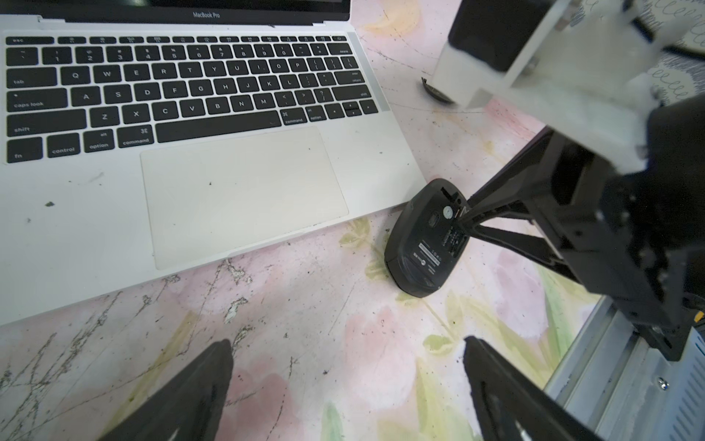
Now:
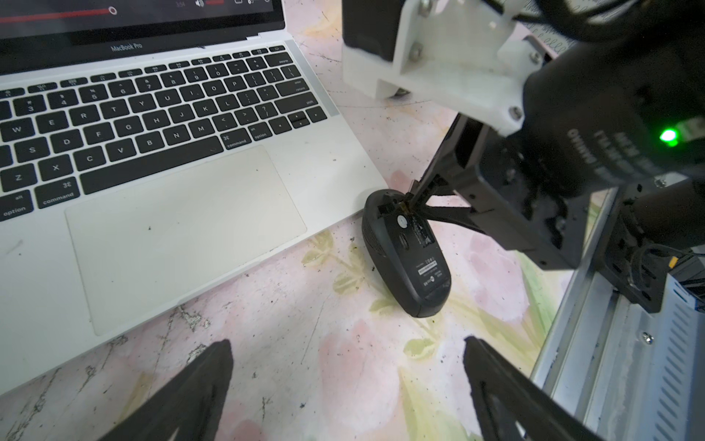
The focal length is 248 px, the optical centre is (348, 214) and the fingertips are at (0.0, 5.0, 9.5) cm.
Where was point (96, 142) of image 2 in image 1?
[171, 97]
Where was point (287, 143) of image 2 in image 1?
[339, 129]
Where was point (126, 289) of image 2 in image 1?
[184, 234]
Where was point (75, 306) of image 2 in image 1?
[140, 239]
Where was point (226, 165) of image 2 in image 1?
[282, 139]
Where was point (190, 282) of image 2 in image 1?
[239, 239]
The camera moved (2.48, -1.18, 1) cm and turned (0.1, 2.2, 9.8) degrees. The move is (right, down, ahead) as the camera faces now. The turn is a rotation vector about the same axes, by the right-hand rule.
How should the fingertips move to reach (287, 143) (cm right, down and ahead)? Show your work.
Match in image 1: (339, 129)
Lens distortion: small
With the camera's turn undone = (339, 129) rotated by (-0.1, -2.2, -9.8) degrees = (315, 133)
Parallax in x = 315 - 287 = 28 px
Pixels from centre = 315 - 348 = -33 px
Depth = (focal length * move right - pixels from centre * move ahead) / parallax = (248 * 2.48 - (-33) * 1) / 28 = (615.04 - (-33)) / 28 = 648.04 / 28 = 23.1 cm
Right of the camera ≈ -5.6 cm
Down from the camera ≈ -6.2 cm
Offset = (right, down, depth) - fingertips = (-5.6, -6.2, 23.1) - (0.0, 5.0, 9.5) = (-5.6, -11.2, 13.6) cm
Between the fingers? no
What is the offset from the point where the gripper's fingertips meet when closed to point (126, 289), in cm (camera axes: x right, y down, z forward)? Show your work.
Match in image 1: (184, 234)
Lens distortion: small
With the camera's turn undone = (184, 234) rotated by (-0.1, -2.2, -9.8) degrees = (176, 264)
Parallax in x = 176 - 126 = 50 px
Pixels from centre = 176 - 348 = -172 px
Depth = (focal length * move right - pixels from centre * move ahead) / parallax = (248 * 2.48 - (-172) * 1) / 50 = (615.04 - (-172)) / 50 = 787.04 / 50 = 15.7 cm
Right of the camera ≈ -14.1 cm
Down from the camera ≈ 4.5 cm
Offset = (right, down, depth) - fingertips = (-14.1, 4.5, 15.7) - (0.0, 5.0, 9.5) = (-14.1, -0.5, 6.2) cm
Between the fingers? no
